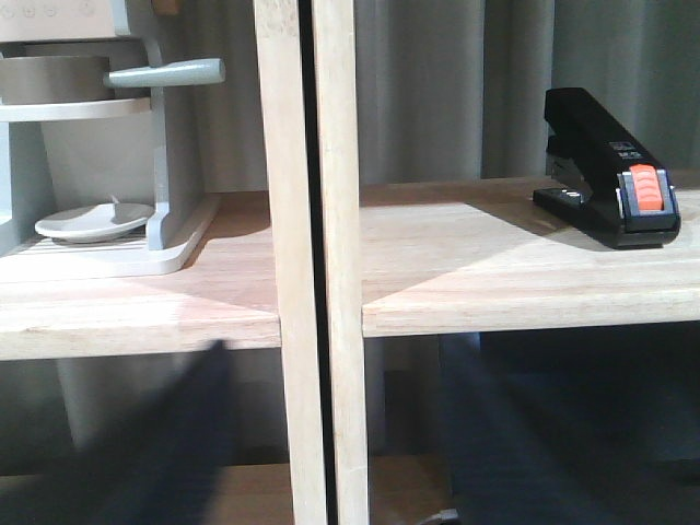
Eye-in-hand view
From the image, the width of the stapler @ <609, 182> is estimated at 2.8 in.
Of the toy coffee machine @ <98, 132> and the stapler @ <609, 182>, the one farther from the camera is the toy coffee machine.
